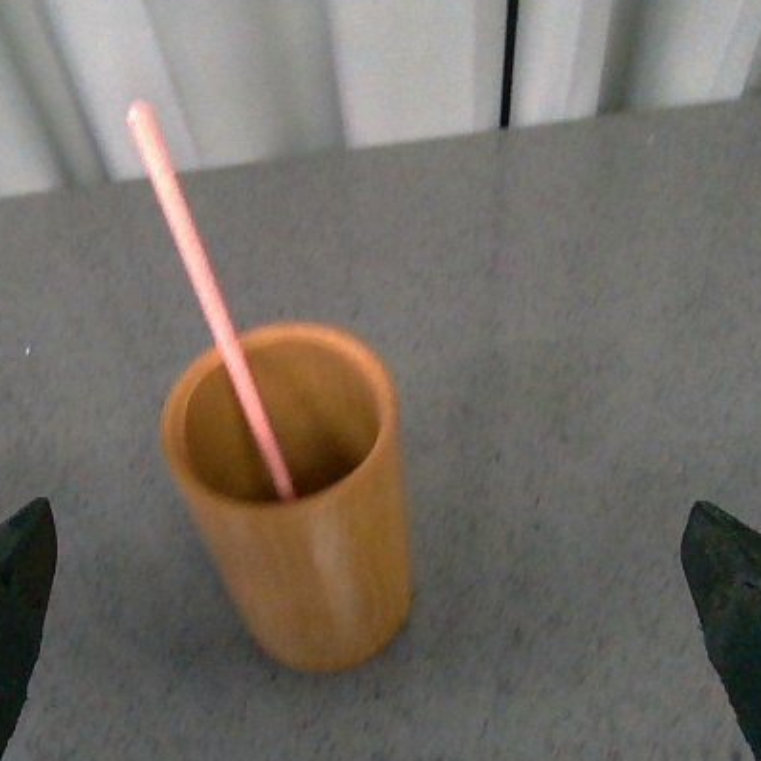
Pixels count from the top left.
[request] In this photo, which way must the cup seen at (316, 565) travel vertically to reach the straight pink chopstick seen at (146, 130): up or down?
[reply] Up
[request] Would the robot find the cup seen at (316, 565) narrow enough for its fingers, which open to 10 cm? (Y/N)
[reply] Y
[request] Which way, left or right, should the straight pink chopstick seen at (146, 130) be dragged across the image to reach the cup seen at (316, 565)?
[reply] Right
